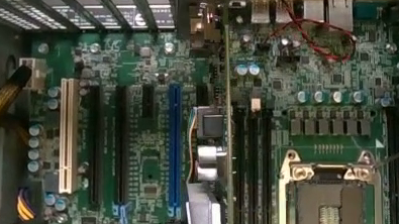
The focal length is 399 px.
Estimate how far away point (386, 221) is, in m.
0.294
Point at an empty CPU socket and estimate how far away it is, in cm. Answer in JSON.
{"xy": [333, 217], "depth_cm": 29.5}
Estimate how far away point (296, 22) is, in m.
0.291
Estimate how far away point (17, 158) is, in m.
0.305
